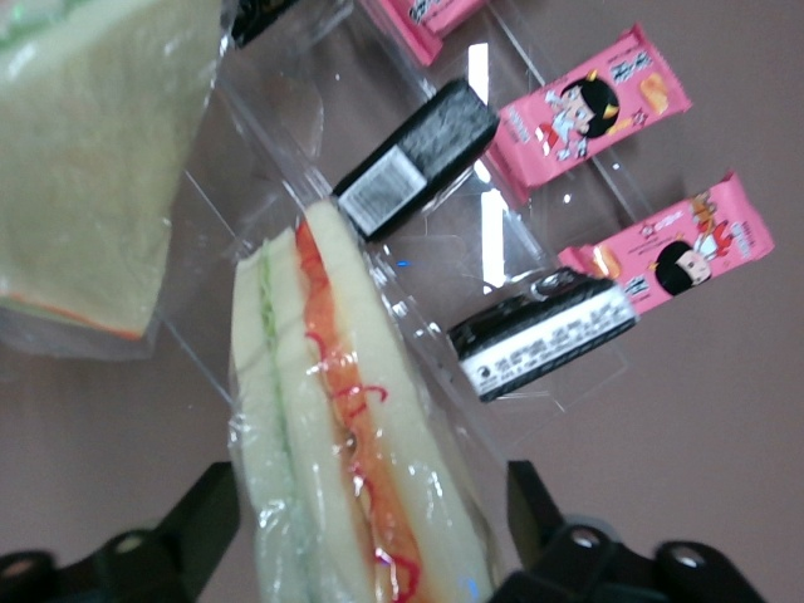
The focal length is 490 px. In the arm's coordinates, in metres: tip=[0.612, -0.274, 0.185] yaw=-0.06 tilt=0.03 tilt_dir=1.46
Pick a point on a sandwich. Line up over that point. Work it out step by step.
Sandwich: at (339, 429)
Spot straight below the gripper: (377, 468)
Gap right in the image ~ -0.006 m
Gap up in the image ~ 0.024 m
Image right, in the arm's axes = (cos(yaw), sin(yaw)) = (cos(-0.06), sin(-0.06)) = (0.998, -0.060)
Image up, in the arm's axes = (-sin(yaw), cos(yaw)) = (0.060, 0.998)
Move = gap right * image right + gap up * image up = -0.006 * (0.998, -0.060) + 0.024 * (0.060, 0.998) = (-0.005, 0.024) m
Target = tip + move = (0.612, -0.274) + (-0.005, 0.024) = (0.607, -0.250) m
Length of the move = sqrt((-0.005)**2 + 0.024**2) = 0.025 m
Lined up already (within 0.02 m)? 0.025 >= 0.02, so no
